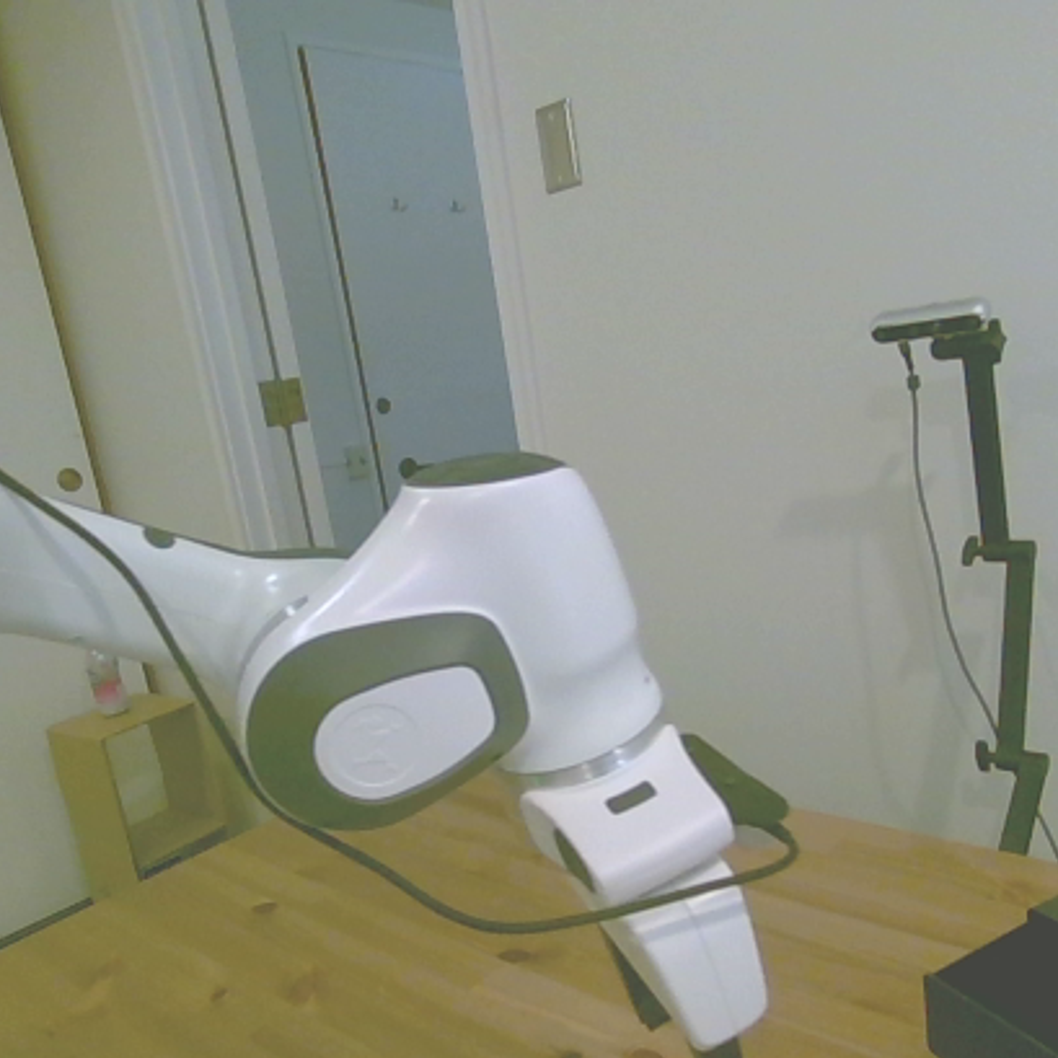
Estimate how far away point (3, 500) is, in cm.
41.2
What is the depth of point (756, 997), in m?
0.433
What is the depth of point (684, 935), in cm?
41.9
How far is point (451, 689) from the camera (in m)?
0.396
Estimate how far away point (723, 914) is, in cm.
42.4
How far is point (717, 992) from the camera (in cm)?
42.5
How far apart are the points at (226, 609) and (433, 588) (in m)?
0.135
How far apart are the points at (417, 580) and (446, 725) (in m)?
0.059
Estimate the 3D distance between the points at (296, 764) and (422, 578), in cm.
8.7
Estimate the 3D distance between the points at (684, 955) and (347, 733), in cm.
16.4
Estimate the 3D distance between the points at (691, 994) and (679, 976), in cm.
1.1
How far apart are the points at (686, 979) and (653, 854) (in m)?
0.054
